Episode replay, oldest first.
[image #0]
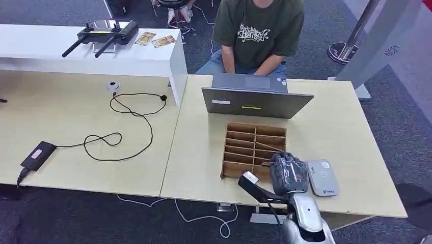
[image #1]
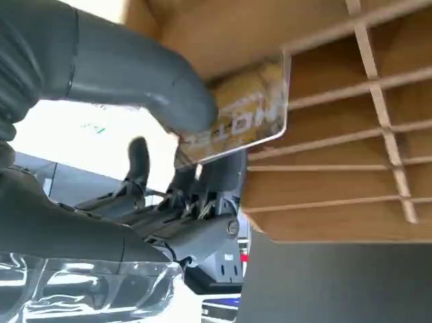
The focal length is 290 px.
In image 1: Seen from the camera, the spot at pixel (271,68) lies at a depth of 11.8 cm.
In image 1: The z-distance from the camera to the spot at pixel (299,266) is 26.6 cm.
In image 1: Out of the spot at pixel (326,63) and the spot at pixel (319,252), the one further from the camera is the spot at pixel (319,252).
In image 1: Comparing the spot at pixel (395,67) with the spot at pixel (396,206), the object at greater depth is the spot at pixel (396,206).
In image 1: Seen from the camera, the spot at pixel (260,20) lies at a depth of 12.9 cm.
